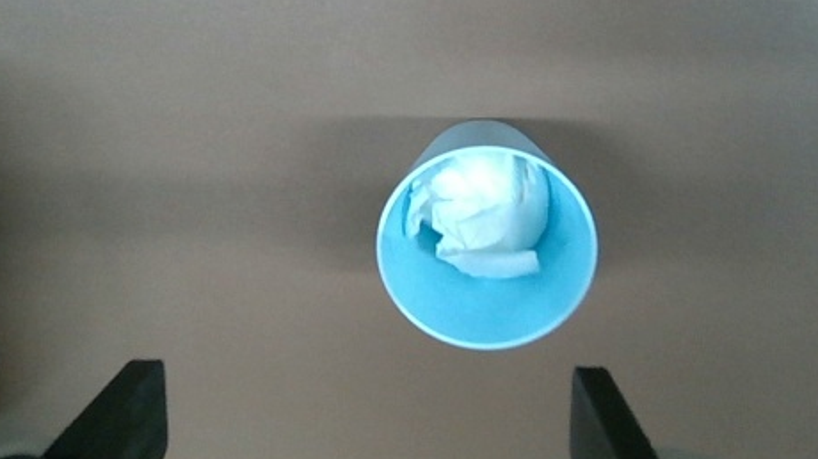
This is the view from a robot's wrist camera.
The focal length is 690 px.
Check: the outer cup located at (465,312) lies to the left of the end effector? No.
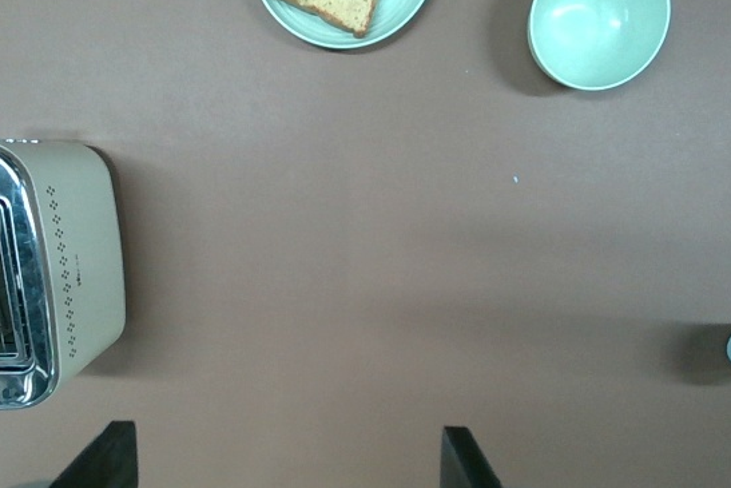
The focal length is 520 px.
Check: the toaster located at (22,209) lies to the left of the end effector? Yes.
